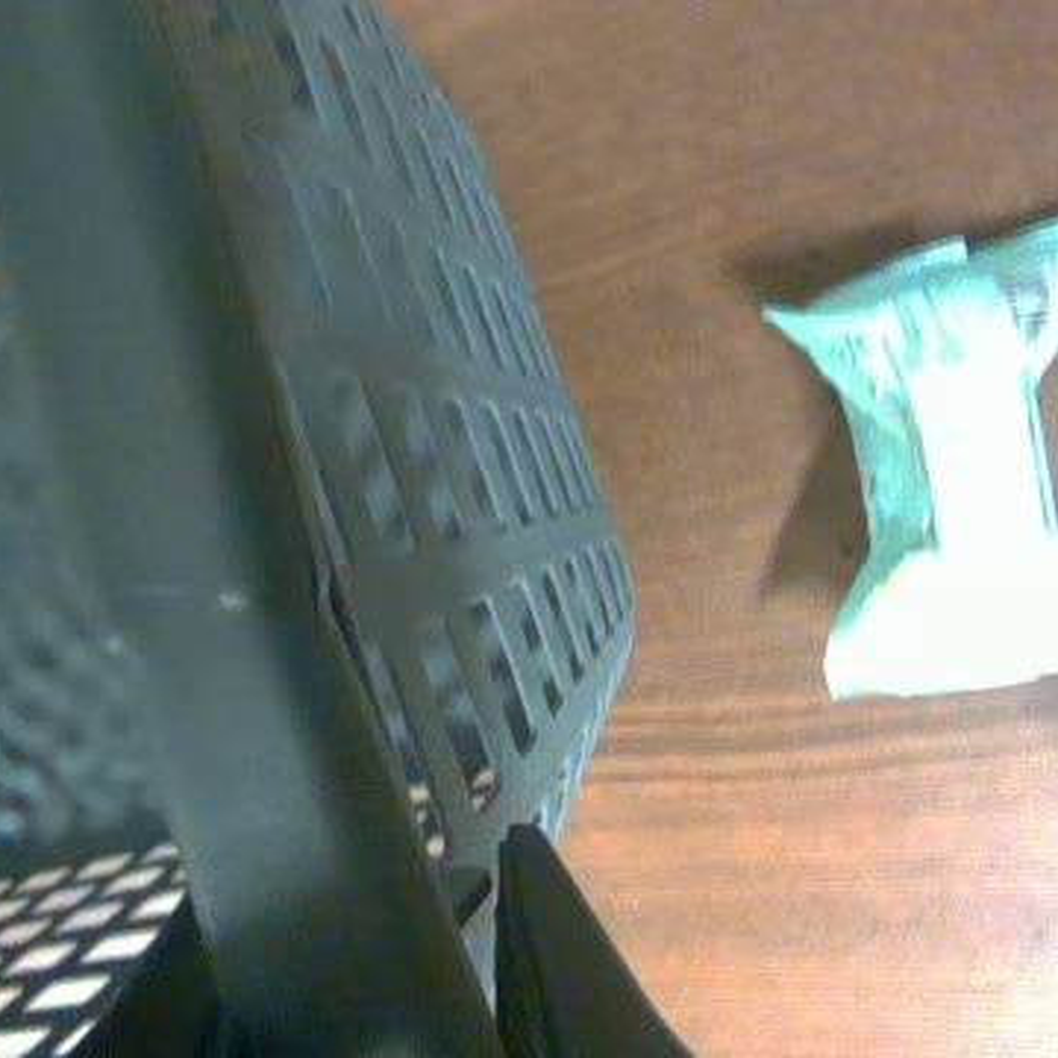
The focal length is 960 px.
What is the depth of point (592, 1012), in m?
0.06
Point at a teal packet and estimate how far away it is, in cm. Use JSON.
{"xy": [983, 606], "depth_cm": 24.7}
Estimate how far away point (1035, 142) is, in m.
0.26
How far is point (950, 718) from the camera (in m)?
0.29
